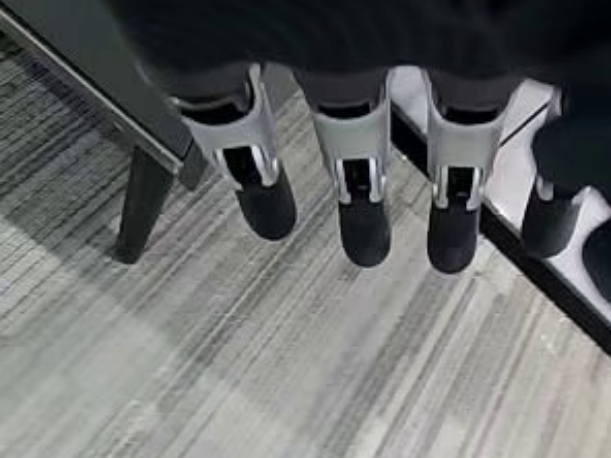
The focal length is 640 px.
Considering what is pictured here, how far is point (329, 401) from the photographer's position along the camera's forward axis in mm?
706

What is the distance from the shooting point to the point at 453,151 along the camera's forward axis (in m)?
0.138

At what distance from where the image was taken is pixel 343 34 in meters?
0.071

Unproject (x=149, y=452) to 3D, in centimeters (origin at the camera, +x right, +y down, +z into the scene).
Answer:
(-14.3, 20.7, 61.0)

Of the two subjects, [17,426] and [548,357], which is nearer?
[17,426]

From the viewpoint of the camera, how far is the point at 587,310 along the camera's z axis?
934 millimetres

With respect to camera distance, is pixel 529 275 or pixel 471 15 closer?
pixel 471 15

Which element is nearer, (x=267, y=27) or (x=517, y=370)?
(x=267, y=27)

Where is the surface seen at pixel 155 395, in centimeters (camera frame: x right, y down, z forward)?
(-14.1, 16.0, 63.8)

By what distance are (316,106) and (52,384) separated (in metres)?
0.549

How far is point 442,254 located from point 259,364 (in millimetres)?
538

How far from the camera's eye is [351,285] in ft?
2.595

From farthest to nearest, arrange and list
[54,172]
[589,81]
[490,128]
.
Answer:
1. [54,172]
2. [490,128]
3. [589,81]

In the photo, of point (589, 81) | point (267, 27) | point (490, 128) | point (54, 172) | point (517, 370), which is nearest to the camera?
point (589, 81)

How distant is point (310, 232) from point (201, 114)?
676 mm

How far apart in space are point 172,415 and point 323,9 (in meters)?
0.612

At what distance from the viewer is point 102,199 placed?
2.331 ft

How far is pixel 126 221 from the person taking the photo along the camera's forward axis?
617 mm

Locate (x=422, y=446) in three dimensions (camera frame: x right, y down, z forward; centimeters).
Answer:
(13.4, 25.5, 73.0)

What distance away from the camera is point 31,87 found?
2.411ft

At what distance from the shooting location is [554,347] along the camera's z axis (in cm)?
90.9

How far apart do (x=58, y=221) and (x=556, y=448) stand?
0.657m

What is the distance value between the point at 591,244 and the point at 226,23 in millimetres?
44
